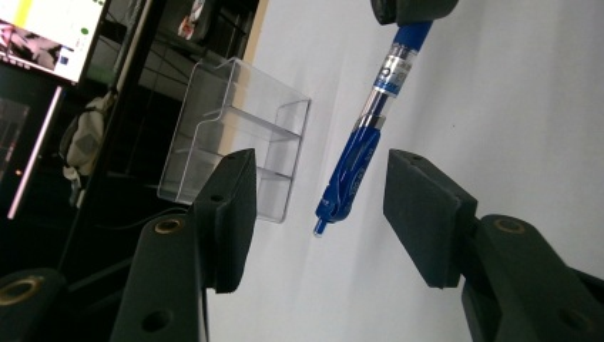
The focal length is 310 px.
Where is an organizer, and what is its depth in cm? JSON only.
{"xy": [244, 111], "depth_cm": 26.2}
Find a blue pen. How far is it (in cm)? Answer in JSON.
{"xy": [334, 207], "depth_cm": 14.4}
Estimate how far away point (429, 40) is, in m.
0.216
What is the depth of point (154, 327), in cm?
5.5
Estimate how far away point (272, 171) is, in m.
0.304
